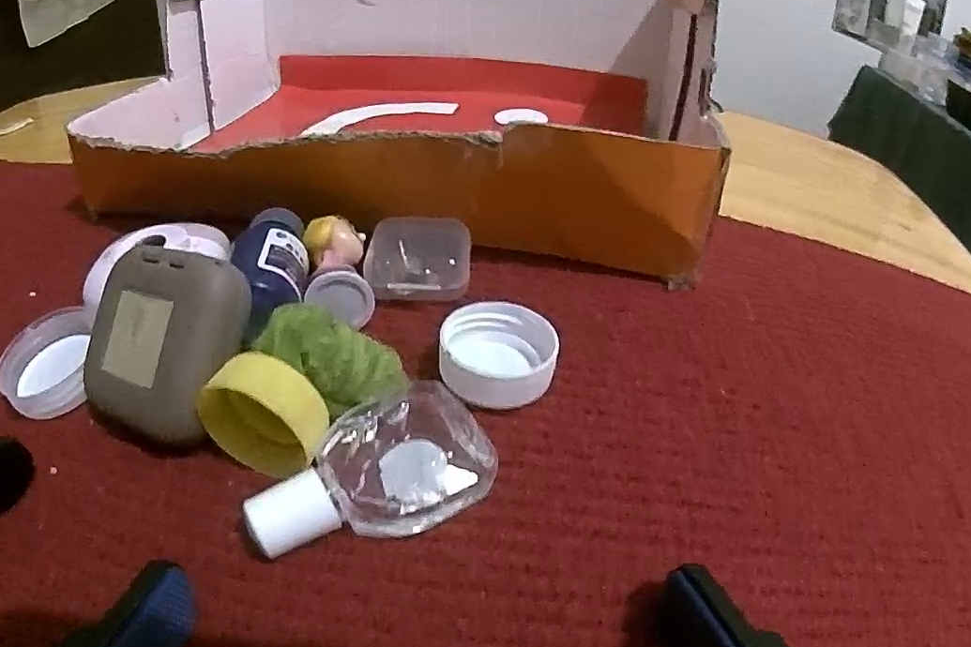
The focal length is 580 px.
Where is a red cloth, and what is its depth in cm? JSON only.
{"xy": [710, 462], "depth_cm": 13.8}
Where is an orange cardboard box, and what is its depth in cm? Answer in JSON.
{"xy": [598, 200], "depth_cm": 17.1}
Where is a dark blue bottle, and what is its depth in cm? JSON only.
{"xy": [274, 261], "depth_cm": 15.8}
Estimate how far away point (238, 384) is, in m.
0.118
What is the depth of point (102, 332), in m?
0.136
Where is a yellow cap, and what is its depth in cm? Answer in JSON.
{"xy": [265, 411], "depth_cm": 12.3}
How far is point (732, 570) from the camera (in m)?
0.116
